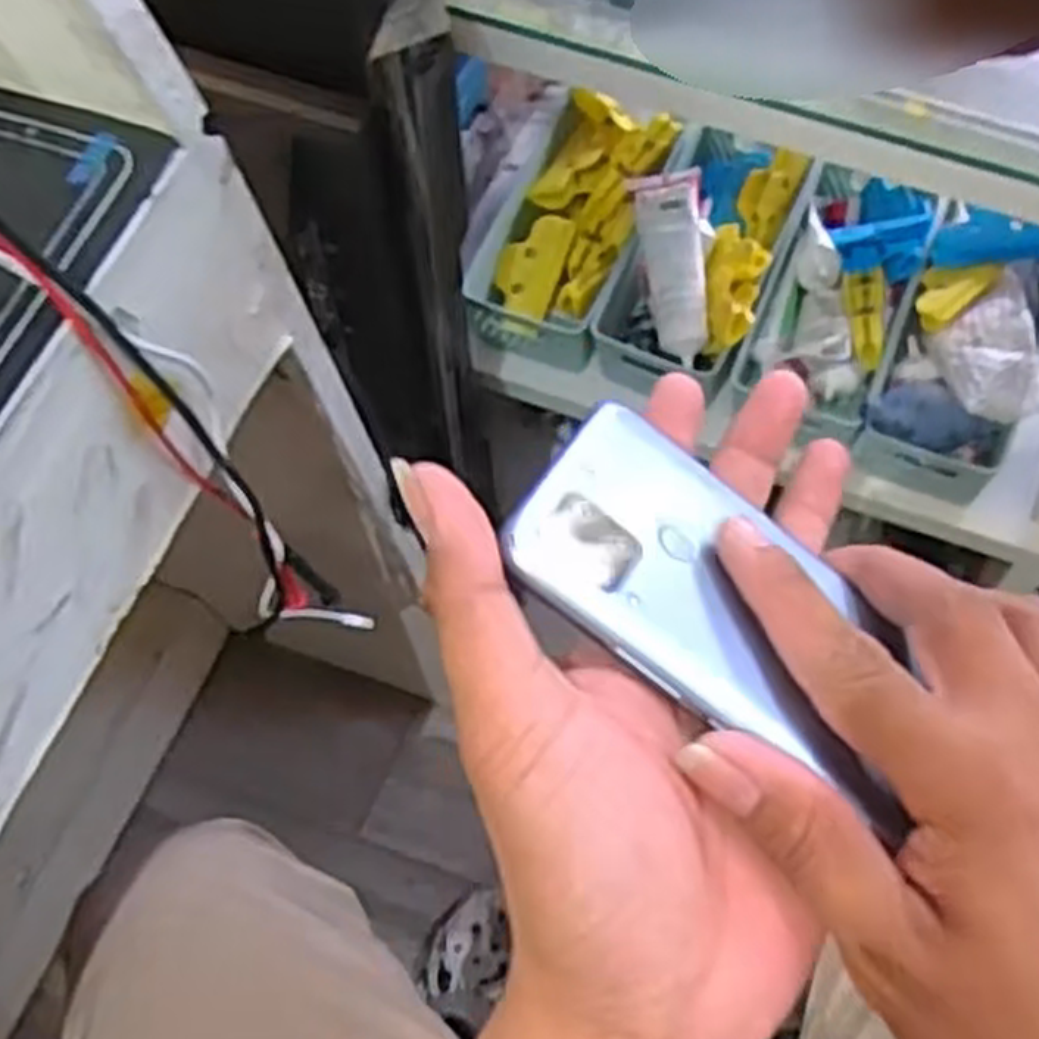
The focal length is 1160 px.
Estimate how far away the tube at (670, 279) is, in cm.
88.2
